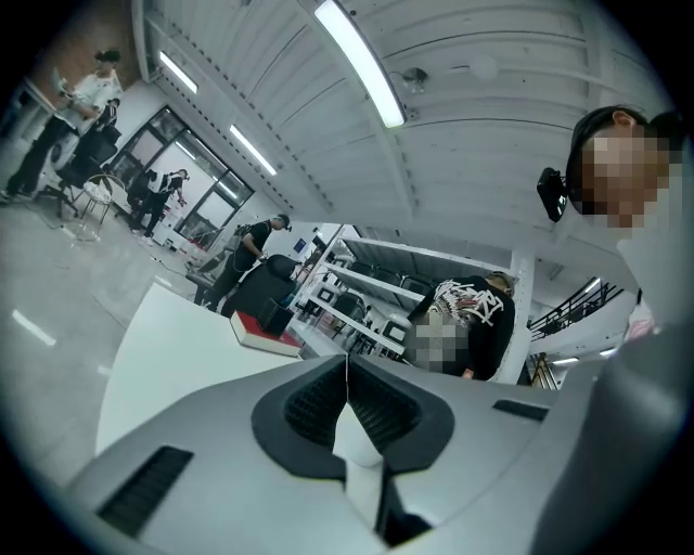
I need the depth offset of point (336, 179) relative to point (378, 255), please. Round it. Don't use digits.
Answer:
seventy-three centimetres
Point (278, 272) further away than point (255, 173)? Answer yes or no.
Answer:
no
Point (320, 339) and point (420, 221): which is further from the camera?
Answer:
point (420, 221)
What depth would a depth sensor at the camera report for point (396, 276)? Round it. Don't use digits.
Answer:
one hundred sixty-three centimetres
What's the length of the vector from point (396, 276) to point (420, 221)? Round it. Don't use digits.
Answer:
one hundred thirty-two centimetres
